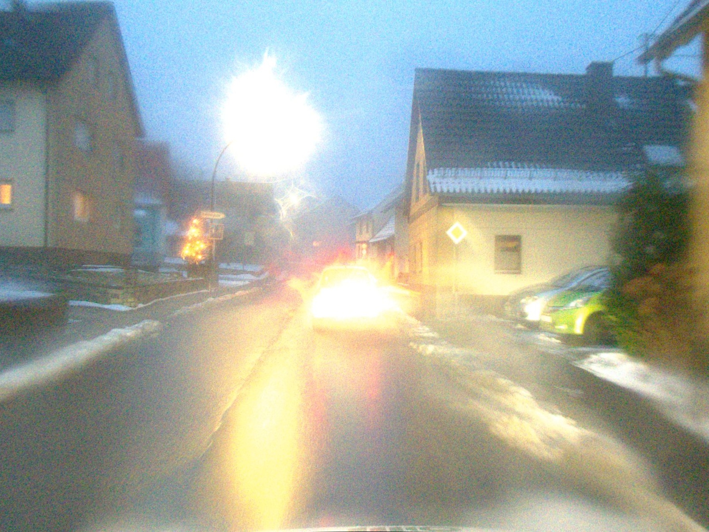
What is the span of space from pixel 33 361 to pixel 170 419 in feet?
13.0

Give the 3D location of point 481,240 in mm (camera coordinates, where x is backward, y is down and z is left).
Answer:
(-18876, -644, -3359)

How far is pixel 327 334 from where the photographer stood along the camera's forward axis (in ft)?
52.1

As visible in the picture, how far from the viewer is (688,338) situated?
880 cm

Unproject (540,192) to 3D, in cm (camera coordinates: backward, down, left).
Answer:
(-1850, -182, -483)

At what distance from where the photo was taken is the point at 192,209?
34.4m

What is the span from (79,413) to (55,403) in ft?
2.33

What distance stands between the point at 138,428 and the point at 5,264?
705 inches

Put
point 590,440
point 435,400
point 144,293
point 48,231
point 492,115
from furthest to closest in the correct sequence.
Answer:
1. point 48,231
2. point 144,293
3. point 492,115
4. point 435,400
5. point 590,440

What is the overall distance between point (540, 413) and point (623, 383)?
7.09 ft

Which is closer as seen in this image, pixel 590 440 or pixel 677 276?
pixel 590 440

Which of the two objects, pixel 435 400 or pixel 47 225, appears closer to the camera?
pixel 435 400

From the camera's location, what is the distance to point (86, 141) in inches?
1124

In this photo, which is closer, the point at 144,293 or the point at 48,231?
the point at 144,293

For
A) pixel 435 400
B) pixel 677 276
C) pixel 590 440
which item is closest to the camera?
pixel 590 440

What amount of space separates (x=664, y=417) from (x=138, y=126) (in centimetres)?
3214

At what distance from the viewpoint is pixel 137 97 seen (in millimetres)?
33710

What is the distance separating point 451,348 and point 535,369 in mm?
2001

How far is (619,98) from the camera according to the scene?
21.9 metres

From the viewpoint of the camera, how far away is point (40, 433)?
6522mm

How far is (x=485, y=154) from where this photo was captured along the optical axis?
19793mm

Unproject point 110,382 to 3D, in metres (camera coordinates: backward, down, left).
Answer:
(-9.26, 1.43, 3.13)

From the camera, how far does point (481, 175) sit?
1886 centimetres
